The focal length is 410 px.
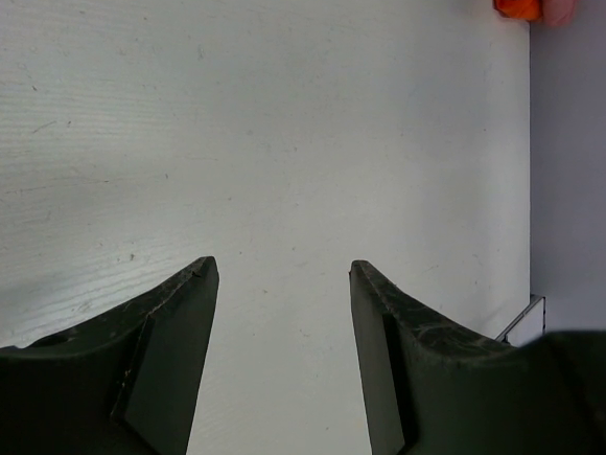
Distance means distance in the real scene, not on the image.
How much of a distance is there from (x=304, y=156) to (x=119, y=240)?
0.462ft

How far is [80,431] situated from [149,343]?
0.024 meters

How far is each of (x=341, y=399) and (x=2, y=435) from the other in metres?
0.324

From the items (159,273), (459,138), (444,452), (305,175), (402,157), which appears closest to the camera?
(444,452)

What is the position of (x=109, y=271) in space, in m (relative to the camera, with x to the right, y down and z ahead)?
(-0.095, 0.021, 0.199)

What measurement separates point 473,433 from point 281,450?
278 mm

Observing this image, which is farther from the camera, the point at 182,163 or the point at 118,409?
the point at 182,163

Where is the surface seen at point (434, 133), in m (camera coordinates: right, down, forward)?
(0.138, -0.099, 0.431)

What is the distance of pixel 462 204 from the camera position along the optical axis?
49.4 cm

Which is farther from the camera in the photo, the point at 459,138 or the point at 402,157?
the point at 459,138

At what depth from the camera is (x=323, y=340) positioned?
12.66 inches

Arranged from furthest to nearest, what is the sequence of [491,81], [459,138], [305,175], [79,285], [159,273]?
[491,81]
[459,138]
[305,175]
[159,273]
[79,285]

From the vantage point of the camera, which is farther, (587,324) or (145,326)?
(587,324)

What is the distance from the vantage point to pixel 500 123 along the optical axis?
1.879ft

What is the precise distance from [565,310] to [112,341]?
84.4 centimetres

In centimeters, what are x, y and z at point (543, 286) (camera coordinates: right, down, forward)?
(44.0, 10.7, 75.0)

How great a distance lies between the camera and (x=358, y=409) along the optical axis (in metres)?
0.363

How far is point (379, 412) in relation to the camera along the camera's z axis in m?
0.099

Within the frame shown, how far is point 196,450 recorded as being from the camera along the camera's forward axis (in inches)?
9.57

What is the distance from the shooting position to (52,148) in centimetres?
17.7

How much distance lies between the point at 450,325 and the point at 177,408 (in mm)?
72

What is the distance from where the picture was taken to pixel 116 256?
201mm

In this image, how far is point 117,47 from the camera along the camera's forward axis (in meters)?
0.194
